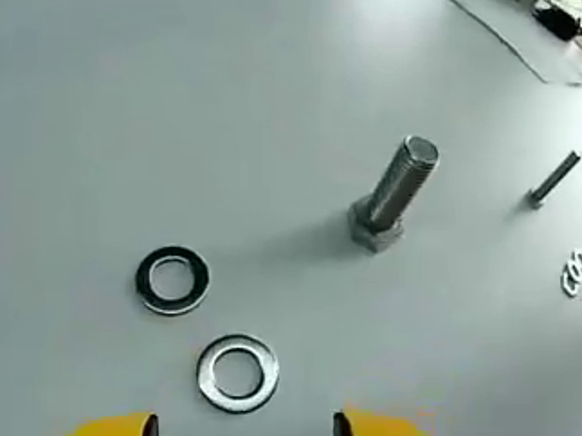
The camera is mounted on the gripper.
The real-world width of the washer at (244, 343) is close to 1.4 inches.
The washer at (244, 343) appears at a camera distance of 6.8 inches.
